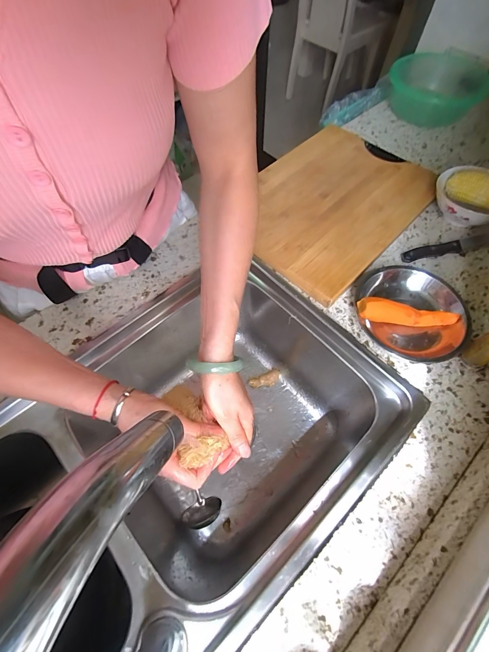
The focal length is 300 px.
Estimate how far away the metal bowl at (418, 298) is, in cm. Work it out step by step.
Edges: (357, 313), (469, 314)
True size ≈ 17.2 cm
Size in the image = √((469 − 357)² + (314 − 313)²) = 112 px
Depth = focal length × true size ÷ size in the image = 300 × 17.2 ÷ 112 = 46.1 cm
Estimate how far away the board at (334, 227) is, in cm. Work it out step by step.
Edges: (414, 164), (294, 285)
True size ≈ 33.0 cm
Size in the image = √((414 − 294)² + (285 − 164)²) = 170 px
Depth = focal length × true size ÷ size in the image = 300 × 33.0 ÷ 170 = 58.2 cm
